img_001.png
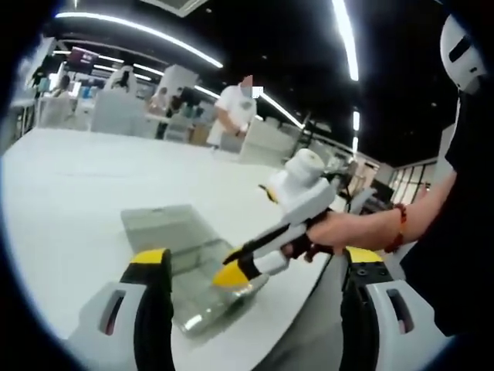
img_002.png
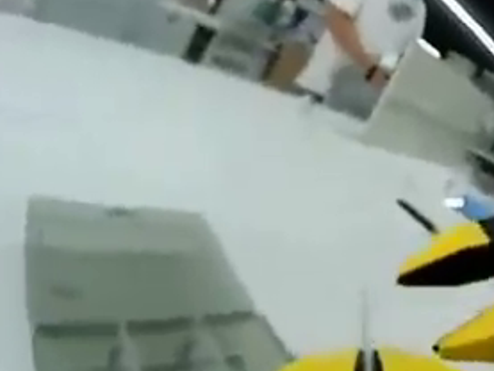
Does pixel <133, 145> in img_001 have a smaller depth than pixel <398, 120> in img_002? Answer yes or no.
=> Yes.
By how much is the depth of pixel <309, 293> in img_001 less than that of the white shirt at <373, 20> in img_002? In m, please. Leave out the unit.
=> 1.094
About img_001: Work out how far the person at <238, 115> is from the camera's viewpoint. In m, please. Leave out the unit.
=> 1.528
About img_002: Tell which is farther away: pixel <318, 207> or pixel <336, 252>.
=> pixel <318, 207>
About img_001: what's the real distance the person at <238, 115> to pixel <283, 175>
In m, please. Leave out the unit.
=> 1.488
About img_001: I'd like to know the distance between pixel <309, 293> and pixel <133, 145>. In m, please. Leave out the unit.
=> 0.980
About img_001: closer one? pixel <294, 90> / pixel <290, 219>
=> pixel <290, 219>
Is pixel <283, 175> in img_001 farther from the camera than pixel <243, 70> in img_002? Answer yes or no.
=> No.
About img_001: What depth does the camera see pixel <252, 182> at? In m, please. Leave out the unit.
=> 0.883
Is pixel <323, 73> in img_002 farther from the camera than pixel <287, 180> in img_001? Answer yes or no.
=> Yes.
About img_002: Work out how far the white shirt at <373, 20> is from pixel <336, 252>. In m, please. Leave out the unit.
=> 1.219
